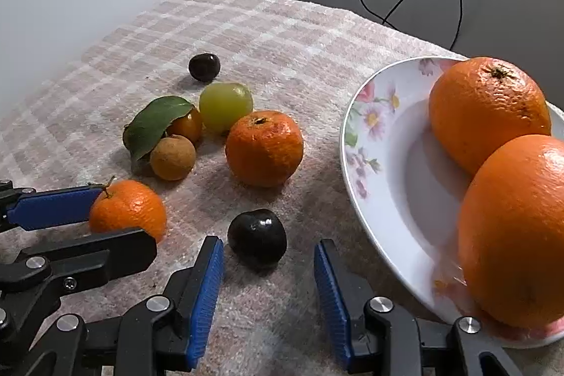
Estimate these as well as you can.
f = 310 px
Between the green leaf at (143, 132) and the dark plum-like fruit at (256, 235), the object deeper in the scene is the green leaf.
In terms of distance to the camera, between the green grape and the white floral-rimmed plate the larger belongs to the green grape.
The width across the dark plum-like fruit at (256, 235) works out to 0.023 m.
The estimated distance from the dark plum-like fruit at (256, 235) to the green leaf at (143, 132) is 0.090 m.
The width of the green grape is 0.032 m.
